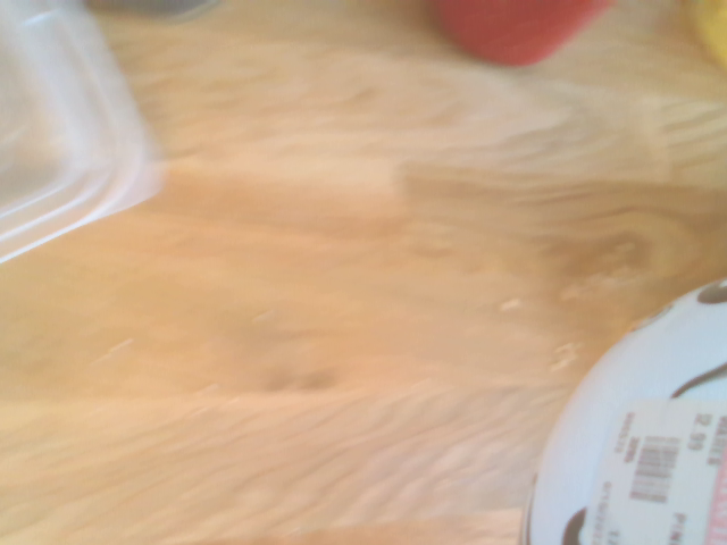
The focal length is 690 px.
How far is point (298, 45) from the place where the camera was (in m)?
0.298

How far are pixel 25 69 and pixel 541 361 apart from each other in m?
0.236

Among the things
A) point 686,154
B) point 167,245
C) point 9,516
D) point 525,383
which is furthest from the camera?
point 686,154

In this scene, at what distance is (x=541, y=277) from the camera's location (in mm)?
315

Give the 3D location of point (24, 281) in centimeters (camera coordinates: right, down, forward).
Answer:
(-11.5, 0.2, 23.7)

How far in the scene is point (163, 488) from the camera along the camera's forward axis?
0.237 meters

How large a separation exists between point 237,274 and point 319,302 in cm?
3.4

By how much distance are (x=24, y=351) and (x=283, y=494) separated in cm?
10.2

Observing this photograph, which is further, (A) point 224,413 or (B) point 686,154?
(B) point 686,154

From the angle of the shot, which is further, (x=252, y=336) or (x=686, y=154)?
(x=686, y=154)

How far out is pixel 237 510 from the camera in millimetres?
244

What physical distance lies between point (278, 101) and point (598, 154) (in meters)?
0.163

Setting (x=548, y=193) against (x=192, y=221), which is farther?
(x=548, y=193)

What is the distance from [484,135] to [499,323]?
89mm

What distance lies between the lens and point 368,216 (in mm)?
291

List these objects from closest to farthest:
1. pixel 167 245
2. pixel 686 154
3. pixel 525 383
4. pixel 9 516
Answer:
pixel 9 516
pixel 167 245
pixel 525 383
pixel 686 154

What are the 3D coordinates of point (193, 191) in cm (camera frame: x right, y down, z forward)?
(-6.5, -3.2, 26.6)

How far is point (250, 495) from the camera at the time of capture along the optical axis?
0.247m

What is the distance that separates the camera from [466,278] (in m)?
0.301

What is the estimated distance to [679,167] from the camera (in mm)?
364

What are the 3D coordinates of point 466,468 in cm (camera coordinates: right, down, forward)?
(4.2, 7.9, 28.0)

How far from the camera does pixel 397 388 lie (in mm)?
277

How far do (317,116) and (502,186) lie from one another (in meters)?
0.092
